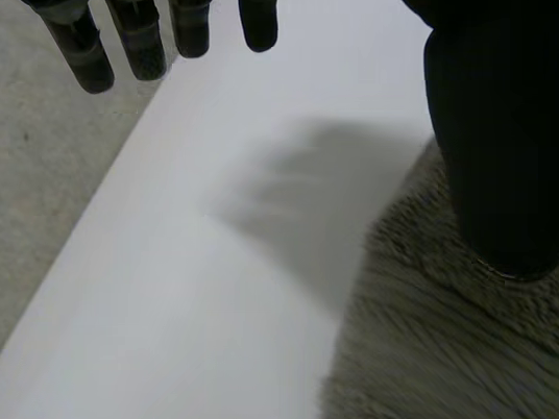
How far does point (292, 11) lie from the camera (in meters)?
0.334

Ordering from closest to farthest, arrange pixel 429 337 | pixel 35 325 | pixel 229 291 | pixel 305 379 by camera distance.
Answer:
pixel 429 337
pixel 305 379
pixel 229 291
pixel 35 325

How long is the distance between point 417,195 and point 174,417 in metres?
0.164

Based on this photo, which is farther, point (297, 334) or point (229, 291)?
point (229, 291)

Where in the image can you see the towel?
[459, 365]

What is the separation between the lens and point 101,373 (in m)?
0.289

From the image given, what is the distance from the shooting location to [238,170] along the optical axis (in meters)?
0.277

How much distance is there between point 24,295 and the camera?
0.507 m

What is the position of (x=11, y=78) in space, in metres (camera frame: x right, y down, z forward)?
(-0.300, -0.147, 0.447)

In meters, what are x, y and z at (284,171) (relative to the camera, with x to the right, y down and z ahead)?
(0.003, -0.022, 0.239)

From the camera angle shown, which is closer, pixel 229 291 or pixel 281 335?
pixel 281 335

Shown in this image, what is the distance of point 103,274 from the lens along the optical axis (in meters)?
0.372

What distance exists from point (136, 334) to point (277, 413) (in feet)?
0.486

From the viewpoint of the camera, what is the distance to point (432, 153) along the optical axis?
16.8cm

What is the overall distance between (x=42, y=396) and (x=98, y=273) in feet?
0.366

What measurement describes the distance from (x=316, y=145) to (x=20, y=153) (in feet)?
1.329

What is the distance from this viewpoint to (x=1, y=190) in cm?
46.7

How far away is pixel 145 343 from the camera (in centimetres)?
26.4
